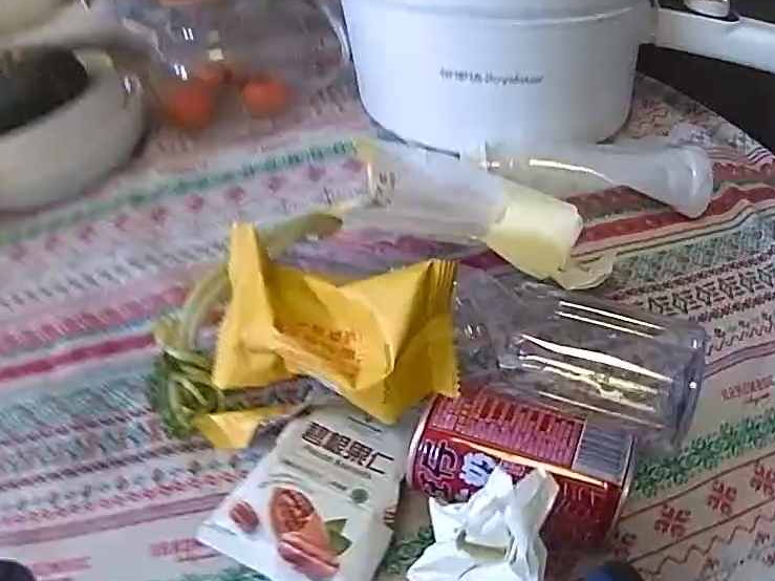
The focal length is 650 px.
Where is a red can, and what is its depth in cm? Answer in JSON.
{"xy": [478, 433], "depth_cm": 23.2}
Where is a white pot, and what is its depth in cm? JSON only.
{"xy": [501, 13], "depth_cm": 31.0}
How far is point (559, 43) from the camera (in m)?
0.322
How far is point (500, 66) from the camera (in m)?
0.339
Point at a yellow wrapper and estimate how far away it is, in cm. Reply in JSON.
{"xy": [379, 335], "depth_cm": 23.4}
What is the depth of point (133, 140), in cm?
48.1
